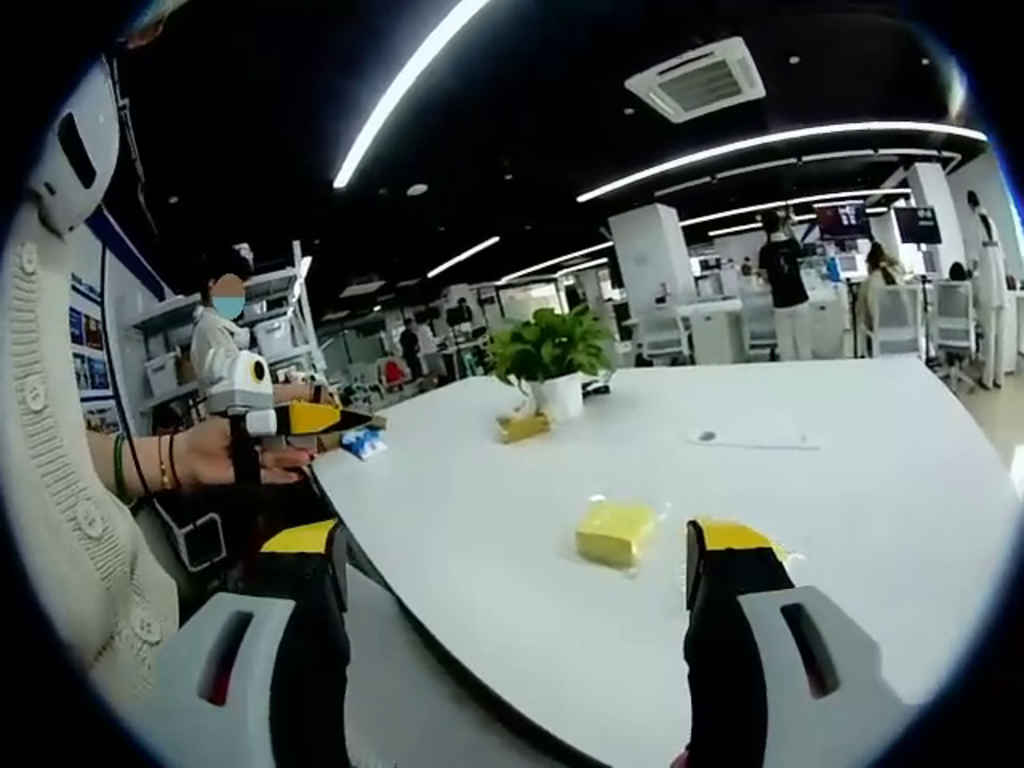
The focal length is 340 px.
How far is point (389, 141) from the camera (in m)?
2.269
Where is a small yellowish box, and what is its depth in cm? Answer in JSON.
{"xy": [613, 535], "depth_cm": 37.3}
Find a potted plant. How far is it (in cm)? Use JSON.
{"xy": [552, 348], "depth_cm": 88.5}
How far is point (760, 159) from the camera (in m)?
3.259
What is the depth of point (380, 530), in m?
0.574
